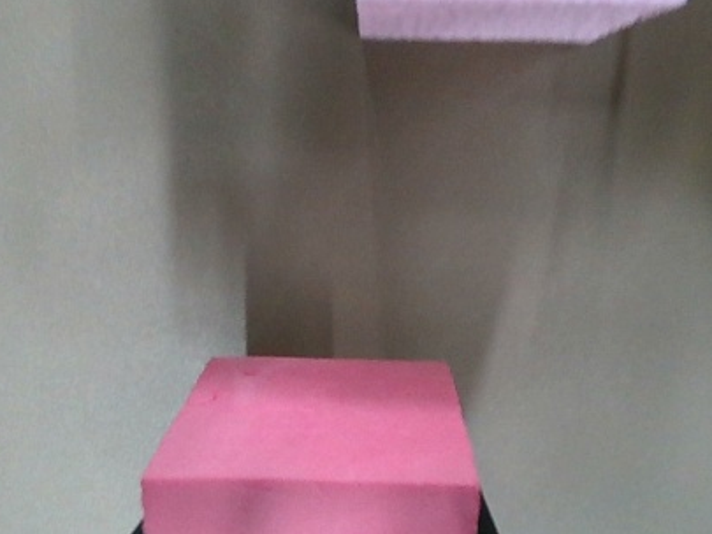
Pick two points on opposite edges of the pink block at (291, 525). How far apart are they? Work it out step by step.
True size ≈ 5.7 cm
Opposite edges: (145, 525), (475, 525)
Size in the image = 475 - 145 = 330 px
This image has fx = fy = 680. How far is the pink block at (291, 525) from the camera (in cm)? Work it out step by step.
Depth = focal length * true size / size in the image = 680 * 5.7 / 330 = 11.7 cm
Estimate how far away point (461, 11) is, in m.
0.135
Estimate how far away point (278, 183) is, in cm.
18.6
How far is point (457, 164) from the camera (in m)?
0.184
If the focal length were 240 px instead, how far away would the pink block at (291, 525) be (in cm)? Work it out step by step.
Depth = focal length * true size / size in the image = 240 * 5.7 / 330 = 4.1 cm
